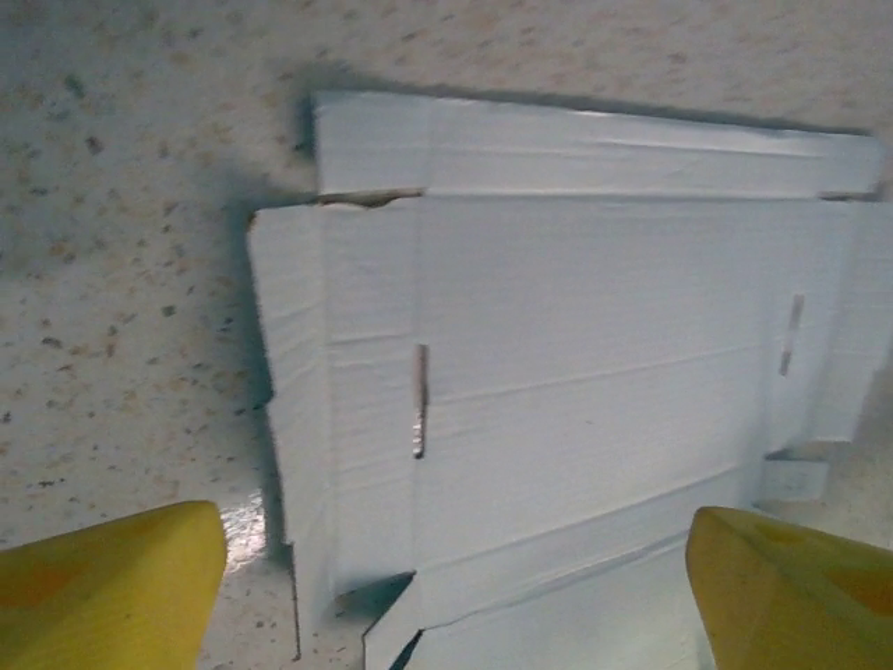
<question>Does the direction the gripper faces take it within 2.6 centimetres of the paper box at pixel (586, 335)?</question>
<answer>Nope.</answer>
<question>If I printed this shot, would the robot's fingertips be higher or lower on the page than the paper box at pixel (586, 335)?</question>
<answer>Lower.</answer>
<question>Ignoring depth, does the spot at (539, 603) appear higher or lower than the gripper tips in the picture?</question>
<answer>Lower.</answer>
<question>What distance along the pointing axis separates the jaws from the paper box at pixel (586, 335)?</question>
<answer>112 millimetres.</answer>
